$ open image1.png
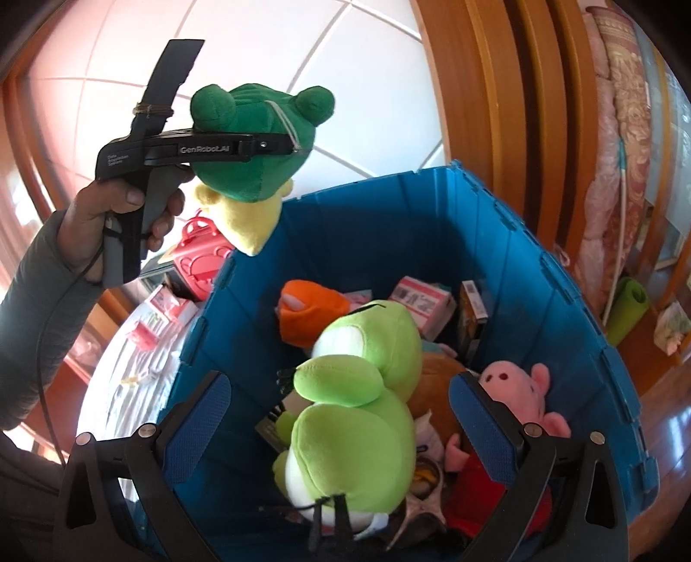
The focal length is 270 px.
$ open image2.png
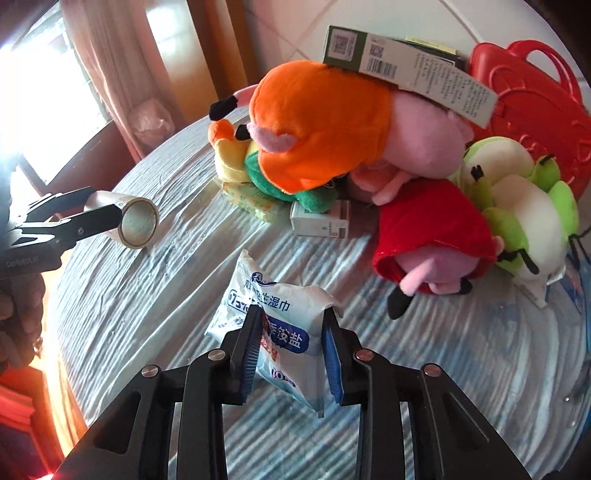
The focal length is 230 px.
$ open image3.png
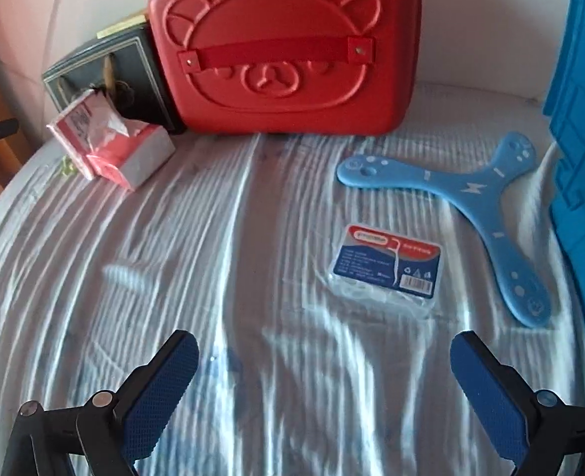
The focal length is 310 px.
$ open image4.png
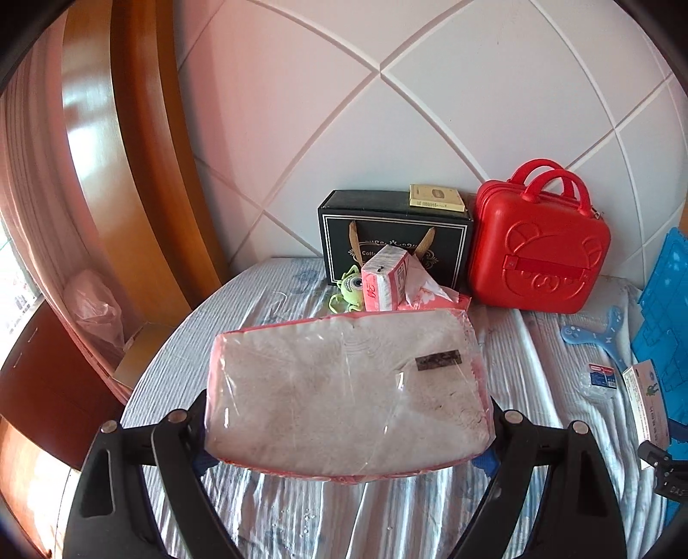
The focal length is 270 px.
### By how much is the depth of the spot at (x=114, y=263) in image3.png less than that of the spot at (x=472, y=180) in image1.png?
2.1 inches

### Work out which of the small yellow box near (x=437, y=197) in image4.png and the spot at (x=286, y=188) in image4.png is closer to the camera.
the small yellow box near (x=437, y=197) in image4.png

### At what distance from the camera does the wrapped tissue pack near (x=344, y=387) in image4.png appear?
3.1 inches

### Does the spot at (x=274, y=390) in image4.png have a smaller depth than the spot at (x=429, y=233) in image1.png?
yes

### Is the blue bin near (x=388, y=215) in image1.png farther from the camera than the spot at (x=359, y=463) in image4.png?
yes

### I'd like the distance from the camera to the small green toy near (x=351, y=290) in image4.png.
19.7 inches

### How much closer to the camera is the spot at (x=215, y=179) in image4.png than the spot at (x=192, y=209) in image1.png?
8.3 inches

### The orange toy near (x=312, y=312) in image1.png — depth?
16.2 inches

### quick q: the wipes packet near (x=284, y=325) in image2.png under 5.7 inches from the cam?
yes

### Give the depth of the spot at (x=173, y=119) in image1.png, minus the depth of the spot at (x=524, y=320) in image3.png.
14.3 inches

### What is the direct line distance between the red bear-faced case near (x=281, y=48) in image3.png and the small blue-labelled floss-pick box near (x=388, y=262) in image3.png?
9.0 inches

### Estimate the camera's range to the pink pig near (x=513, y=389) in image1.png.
6.9 inches

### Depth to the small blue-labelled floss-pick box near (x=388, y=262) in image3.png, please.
8.8 inches

